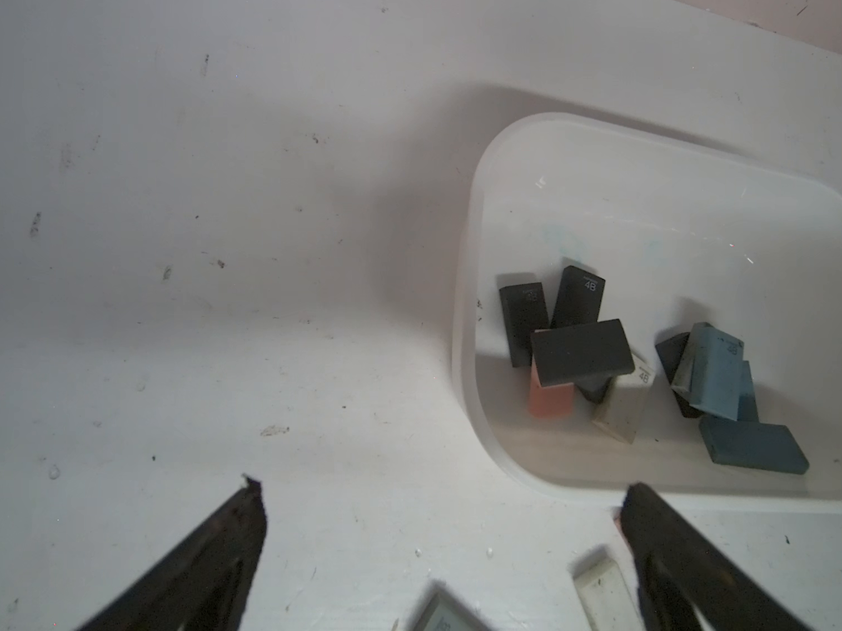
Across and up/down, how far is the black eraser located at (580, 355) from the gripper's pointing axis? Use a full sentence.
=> It's 0.070 m to the right and 0.021 m down in the gripper's frame.
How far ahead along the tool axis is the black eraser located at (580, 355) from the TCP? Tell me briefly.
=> Close to 0.088 m.
